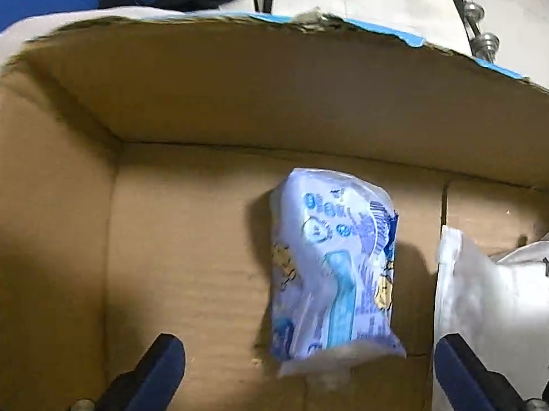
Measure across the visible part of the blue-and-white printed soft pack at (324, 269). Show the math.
Actual size ≈ 6.0 cm
Edges: (271, 273), (393, 266)
Size in pixels = √((393 - 271)² + (273 - 266)²) = 122 px
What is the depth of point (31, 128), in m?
0.095
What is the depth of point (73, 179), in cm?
13.3
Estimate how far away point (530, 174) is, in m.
0.188
